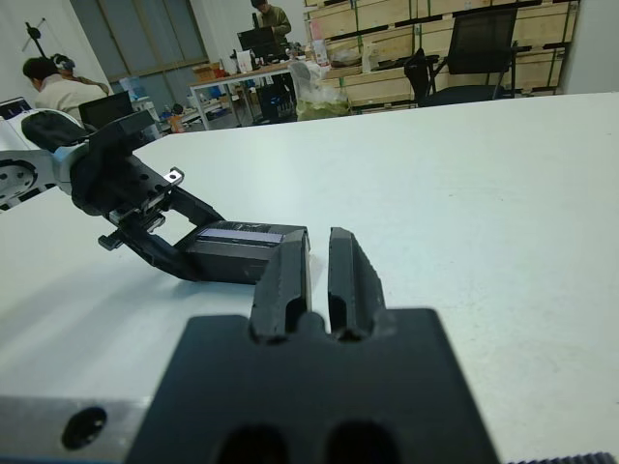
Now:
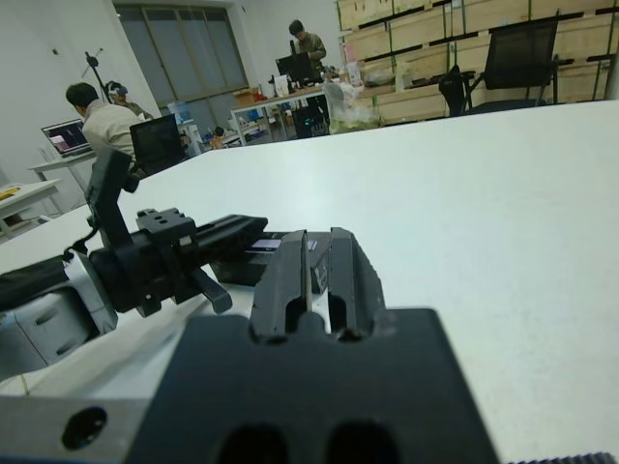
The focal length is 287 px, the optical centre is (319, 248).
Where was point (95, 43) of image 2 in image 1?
[36, 12]
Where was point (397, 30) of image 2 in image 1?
[364, 9]
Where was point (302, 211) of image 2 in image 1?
[274, 201]
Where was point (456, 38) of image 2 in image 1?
[421, 20]
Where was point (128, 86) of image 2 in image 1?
[75, 59]
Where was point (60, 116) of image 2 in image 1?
[0, 94]
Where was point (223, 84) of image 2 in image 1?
[181, 58]
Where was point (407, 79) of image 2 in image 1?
[373, 61]
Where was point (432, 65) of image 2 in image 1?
[398, 47]
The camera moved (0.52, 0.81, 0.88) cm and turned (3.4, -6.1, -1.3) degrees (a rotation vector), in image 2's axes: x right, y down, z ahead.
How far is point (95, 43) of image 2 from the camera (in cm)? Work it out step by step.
Match in image 1: (36, 12)
Lens distortion: too large to triangulate
Depth ~ 307.1 cm
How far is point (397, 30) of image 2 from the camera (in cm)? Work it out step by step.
Match in image 1: (364, 9)
Lens distortion: small
Corrected for the turn = (364, 9) rotated by (-3.4, 6.1, 1.3) degrees = (398, 33)
Disparity in y = 33 - 30 = 3 px, too small to triangulate
Depth ~ 236.6 cm
